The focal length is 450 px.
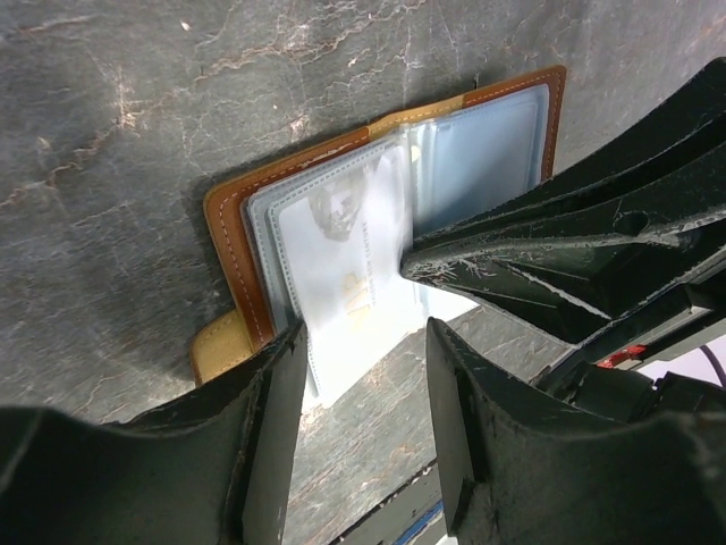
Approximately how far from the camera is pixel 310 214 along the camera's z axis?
13.4 centimetres

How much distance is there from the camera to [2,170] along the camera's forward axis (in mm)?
87

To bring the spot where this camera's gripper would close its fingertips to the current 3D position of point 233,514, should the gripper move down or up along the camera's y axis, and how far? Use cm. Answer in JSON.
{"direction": "down", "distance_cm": 1.9}

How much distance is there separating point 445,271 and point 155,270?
0.102 metres

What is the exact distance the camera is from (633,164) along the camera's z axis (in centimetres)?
14.4

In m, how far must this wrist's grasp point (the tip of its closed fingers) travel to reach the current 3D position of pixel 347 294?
0.018

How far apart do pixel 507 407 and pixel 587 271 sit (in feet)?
0.361

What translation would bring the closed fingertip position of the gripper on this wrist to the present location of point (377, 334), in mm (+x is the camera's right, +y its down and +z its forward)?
(5, 5, 36)

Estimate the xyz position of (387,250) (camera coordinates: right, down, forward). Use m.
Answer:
(0.007, -0.009, 0.167)

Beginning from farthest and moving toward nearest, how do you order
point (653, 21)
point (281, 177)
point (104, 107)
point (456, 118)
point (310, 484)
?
point (653, 21) > point (310, 484) > point (456, 118) > point (281, 177) > point (104, 107)

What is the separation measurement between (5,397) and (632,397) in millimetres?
460

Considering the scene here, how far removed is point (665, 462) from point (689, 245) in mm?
132

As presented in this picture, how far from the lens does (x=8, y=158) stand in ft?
0.286

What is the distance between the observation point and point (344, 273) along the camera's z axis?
155mm

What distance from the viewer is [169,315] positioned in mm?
125

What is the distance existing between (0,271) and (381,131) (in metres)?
0.109

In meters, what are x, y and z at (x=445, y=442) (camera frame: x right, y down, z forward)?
(0.019, 0.041, 0.109)

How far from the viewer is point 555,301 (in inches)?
7.14

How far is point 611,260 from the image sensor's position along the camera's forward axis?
16.3cm

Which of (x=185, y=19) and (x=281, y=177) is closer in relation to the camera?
(x=185, y=19)

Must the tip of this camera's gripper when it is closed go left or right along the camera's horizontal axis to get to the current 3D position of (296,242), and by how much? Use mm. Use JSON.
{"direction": "left", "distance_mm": 20}

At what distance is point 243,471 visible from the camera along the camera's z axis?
75 millimetres

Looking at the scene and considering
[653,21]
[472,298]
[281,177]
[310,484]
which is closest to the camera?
[281,177]

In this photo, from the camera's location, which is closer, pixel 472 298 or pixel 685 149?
pixel 685 149

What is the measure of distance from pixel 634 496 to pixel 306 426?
0.542ft

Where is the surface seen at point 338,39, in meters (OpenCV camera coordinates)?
(-0.009, -0.067, 0.127)

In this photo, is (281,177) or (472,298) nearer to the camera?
(281,177)
